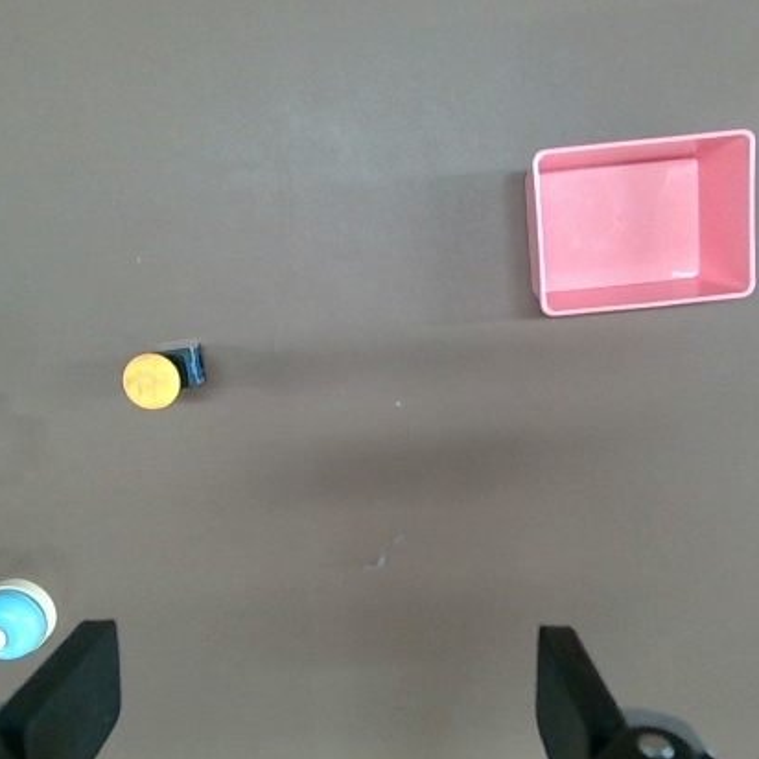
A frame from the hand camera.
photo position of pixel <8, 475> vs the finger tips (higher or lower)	higher
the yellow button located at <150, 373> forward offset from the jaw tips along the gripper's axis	32.9 centimetres
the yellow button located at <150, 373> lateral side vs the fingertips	left
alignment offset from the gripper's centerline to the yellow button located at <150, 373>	left by 14.4 centimetres / up by 3.0 centimetres
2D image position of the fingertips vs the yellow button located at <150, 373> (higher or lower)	lower
